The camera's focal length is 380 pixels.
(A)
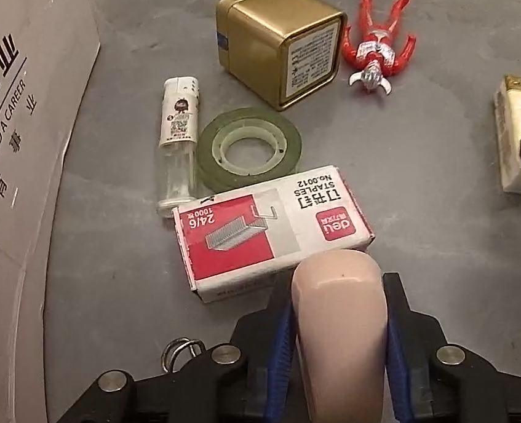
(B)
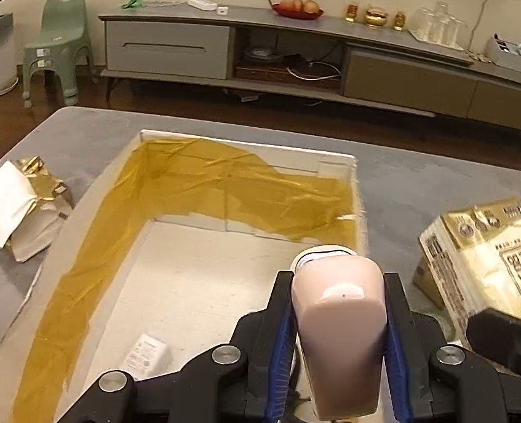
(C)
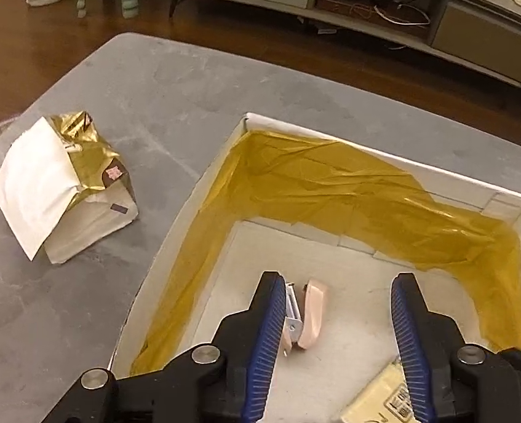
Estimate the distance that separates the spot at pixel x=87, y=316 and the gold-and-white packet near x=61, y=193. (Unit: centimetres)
9.9cm.
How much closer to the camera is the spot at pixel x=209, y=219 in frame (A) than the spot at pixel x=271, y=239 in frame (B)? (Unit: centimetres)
28.8cm.
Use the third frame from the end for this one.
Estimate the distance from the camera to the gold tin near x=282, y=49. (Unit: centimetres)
15.8cm.
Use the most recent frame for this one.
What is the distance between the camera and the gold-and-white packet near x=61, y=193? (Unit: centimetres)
27.6cm.
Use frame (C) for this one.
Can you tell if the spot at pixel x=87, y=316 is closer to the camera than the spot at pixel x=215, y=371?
No.
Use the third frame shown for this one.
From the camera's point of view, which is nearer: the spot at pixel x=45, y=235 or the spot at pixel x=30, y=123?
The spot at pixel x=45, y=235.
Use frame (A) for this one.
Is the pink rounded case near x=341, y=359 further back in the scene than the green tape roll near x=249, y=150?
No.
